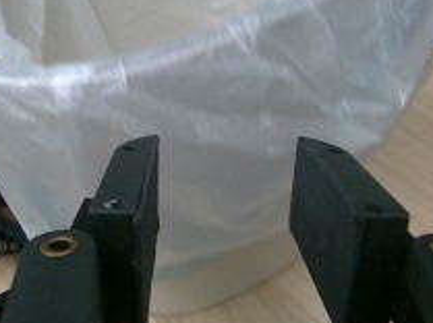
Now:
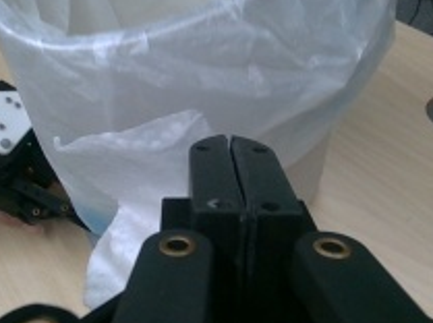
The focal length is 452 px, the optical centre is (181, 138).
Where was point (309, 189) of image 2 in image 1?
hidden
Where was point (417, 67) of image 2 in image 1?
out of view
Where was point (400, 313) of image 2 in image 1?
on the gripper
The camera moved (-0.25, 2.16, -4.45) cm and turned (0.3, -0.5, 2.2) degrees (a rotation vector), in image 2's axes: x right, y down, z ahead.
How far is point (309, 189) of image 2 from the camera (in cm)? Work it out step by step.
Match in image 1: hidden, so can't triangulate
Depth ~ 37.1 cm
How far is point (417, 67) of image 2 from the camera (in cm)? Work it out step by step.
Match in image 1: out of view, so can't triangulate
Depth ~ 47.3 cm
